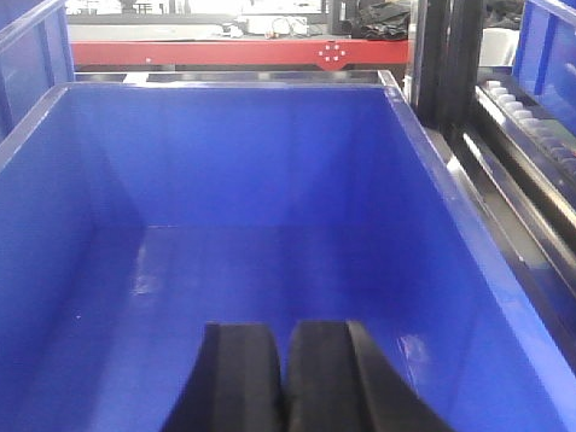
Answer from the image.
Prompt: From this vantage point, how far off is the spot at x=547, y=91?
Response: 995mm.

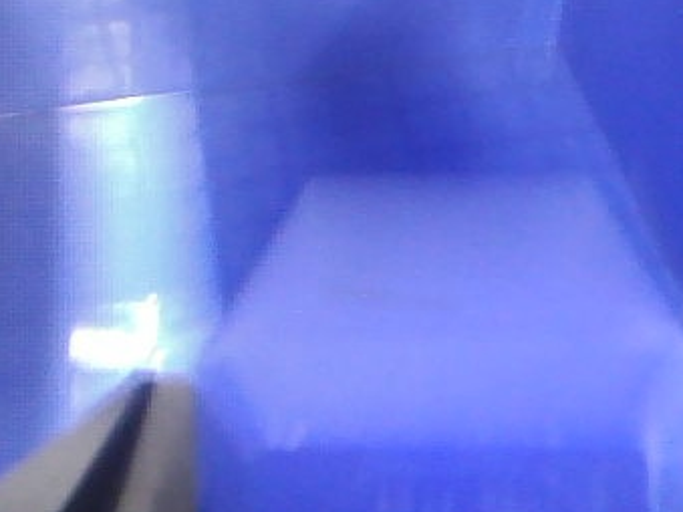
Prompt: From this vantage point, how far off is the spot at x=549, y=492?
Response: 79mm.

